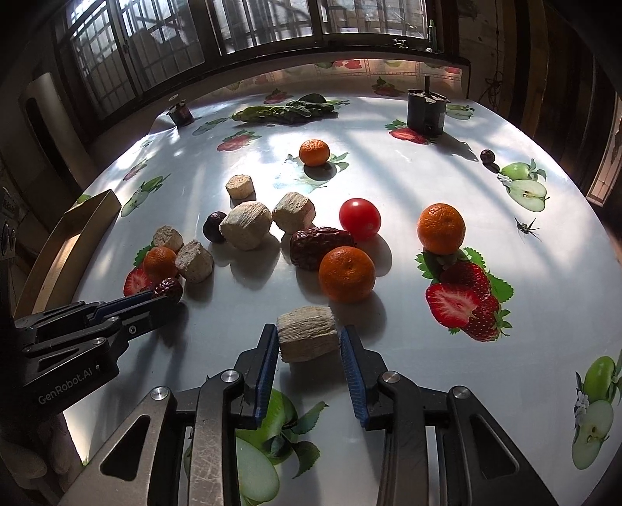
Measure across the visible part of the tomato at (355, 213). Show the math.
Physical span: about 3.2 cm
Edge pixels: (344, 202), (376, 234)
Apparent span = sqrt((376 - 344)^2 + (234 - 202)^2) = 45 px
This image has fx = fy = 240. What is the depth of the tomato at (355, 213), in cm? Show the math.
Distance = focal length * physical span / apparent span = 240 * 3.2 / 45 = 17.1 cm
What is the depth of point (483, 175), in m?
0.205
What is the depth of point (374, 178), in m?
0.216
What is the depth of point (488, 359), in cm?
10.5
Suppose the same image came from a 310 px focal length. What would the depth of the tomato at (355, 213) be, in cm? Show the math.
Distance = focal length * physical span / apparent span = 310 * 3.2 / 45 = 22.0 cm
